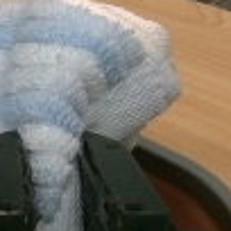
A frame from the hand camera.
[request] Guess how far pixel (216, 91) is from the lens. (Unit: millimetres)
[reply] I'd estimate 320 millimeters.
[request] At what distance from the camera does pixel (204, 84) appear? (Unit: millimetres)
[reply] Estimated at 324 millimeters.
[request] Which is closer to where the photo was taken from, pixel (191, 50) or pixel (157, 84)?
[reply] Pretty sure it's pixel (157, 84).
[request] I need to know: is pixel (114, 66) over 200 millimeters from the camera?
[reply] no
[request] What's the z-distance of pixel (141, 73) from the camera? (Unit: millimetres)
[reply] About 131 millimeters from the camera.
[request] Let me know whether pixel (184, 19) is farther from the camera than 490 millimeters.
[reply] no
